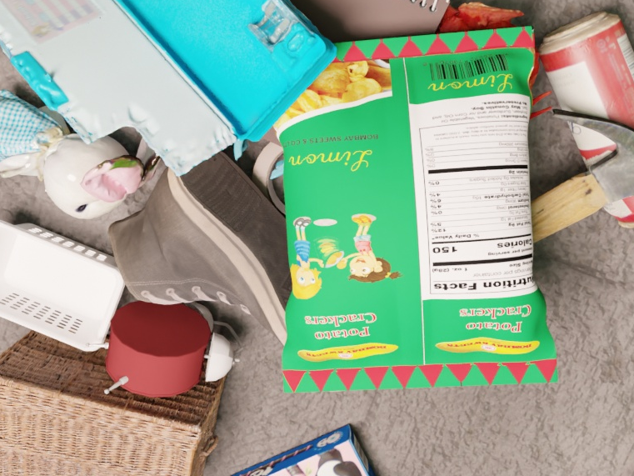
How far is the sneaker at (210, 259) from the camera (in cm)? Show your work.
Opposite edges: (163, 168), (284, 340)
Actual size across the view ≈ 17.5 cm
Apparent size = √((284 − 163)² + (340 − 168)²) = 210 px
Focal length ≈ 760 px
Depth = focal length × actual size / apparent size = 760 × 17.5 / 210 = 63.3 cm
